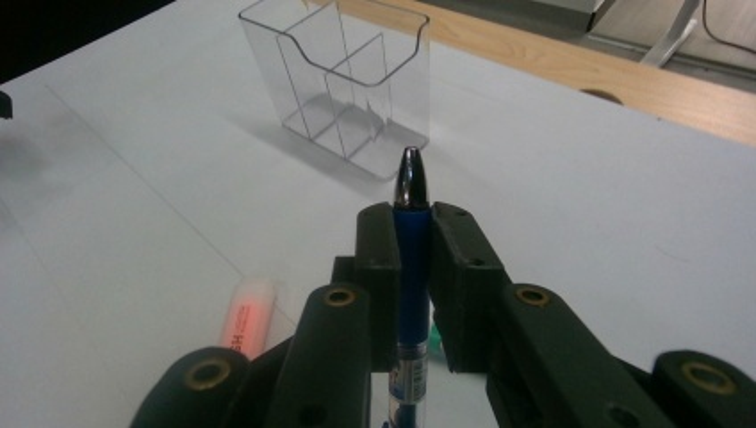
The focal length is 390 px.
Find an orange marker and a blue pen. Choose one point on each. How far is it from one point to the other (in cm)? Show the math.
Orange marker: pixel (250, 309), depth ≈ 22.7 cm
Blue pen: pixel (410, 195), depth ≈ 9.9 cm
Gap in the image plane ≈ 10.2 cm
Depth gap = 22.7 - 9.9 = 12.8 cm
Straight-line distance = √(gap in the image plane² + depth gap²) = √(10.2² + 12.8²) = 16.4 cm
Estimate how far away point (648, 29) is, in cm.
143.4
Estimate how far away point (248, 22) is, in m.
0.263
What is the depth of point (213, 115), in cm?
36.7
